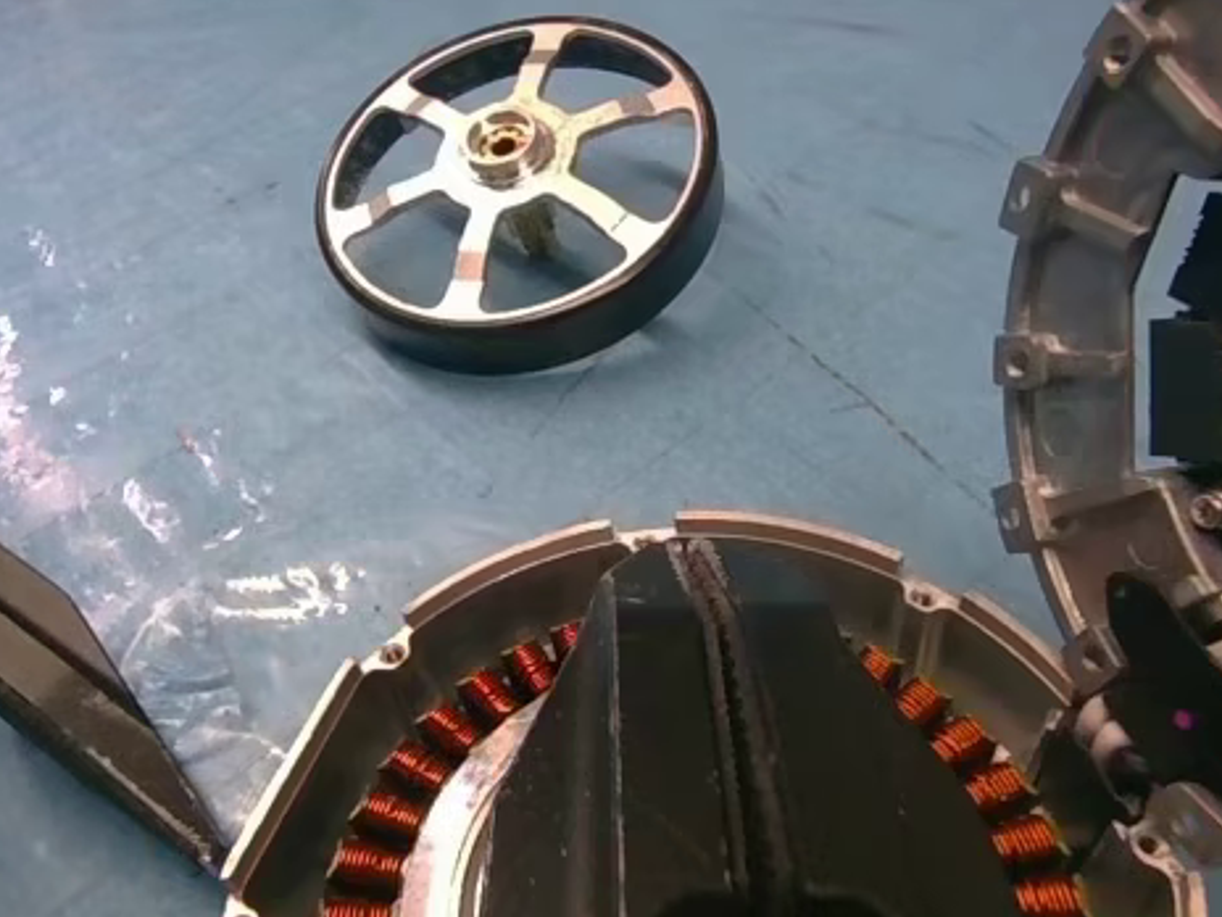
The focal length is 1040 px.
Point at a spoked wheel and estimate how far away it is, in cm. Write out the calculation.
Location: (504, 167)
Opposite edges: (342, 286), (710, 102)
Apparent span = sqrt((710 - 342)^2 + (286 - 102)^2) = 411 px
Actual span: about 7.9 cm
Depth = focal length * actual span / apparent span = 1040 * 7.9 / 411 = 20.0 cm
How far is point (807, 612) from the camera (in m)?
0.079
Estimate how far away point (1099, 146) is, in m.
0.097
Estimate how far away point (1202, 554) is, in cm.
9.5
